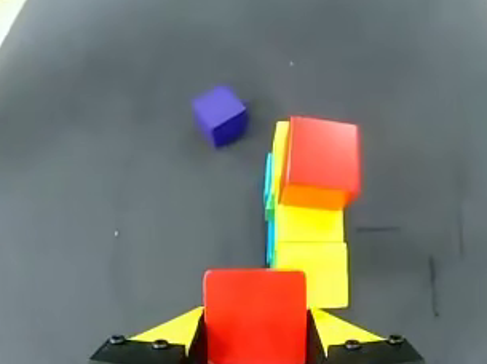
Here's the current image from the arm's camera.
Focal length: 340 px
If a scanner read the photo column by column starting from the left, which would it reach first: the purple cube at (221,114) or the yellow cube at (299,224)? The purple cube.
Suppose a cable pulls the purple cube at (221,114) and the yellow cube at (299,224) toward the lens at the same speed. Does the purple cube at (221,114) arrive first? No.
After turning the picture upside down, would the yellow cube at (299,224) end up nearer the bottom edge than the purple cube at (221,114)? No.
Would moving the purple cube at (221,114) rightward in the camera view bring it horizontally closer to the yellow cube at (299,224)? Yes.
In a depth map where nearer surfaces are rendered brighter, which of the yellow cube at (299,224) or the purple cube at (221,114) would appear darker? The purple cube.
